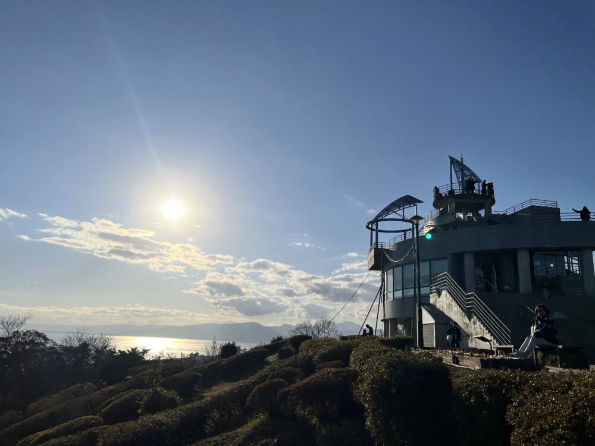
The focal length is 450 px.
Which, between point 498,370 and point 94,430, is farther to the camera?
point 94,430

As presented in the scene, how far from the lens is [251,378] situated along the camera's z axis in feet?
59.1

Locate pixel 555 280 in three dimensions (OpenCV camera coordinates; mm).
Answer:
(15930, 3546, 27594)

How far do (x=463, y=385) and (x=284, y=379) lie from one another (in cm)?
866

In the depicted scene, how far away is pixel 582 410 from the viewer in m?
5.71

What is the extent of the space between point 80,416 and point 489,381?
850 inches

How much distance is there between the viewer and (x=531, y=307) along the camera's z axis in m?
21.3

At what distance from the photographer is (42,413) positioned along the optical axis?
2341 centimetres

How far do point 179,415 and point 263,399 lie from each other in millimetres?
3927

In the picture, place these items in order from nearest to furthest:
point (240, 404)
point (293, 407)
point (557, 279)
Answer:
1. point (293, 407)
2. point (240, 404)
3. point (557, 279)

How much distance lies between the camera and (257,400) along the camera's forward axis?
14.2 m

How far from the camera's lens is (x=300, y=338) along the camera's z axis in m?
30.6

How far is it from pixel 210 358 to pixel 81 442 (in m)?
24.8

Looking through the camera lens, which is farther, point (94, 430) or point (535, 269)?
point (535, 269)

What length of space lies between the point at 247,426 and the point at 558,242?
2078cm

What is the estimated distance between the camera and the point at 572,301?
71.3ft

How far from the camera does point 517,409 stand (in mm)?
6816

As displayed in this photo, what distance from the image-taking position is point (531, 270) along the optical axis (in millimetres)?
28375

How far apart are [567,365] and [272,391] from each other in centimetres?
827

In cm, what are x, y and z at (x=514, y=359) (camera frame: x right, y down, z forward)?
(476, 299, 979)

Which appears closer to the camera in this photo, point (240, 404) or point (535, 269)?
point (240, 404)

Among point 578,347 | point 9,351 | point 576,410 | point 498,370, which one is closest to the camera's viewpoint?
point 576,410

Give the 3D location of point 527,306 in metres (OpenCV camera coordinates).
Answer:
(10.53, 3.83, 20.45)
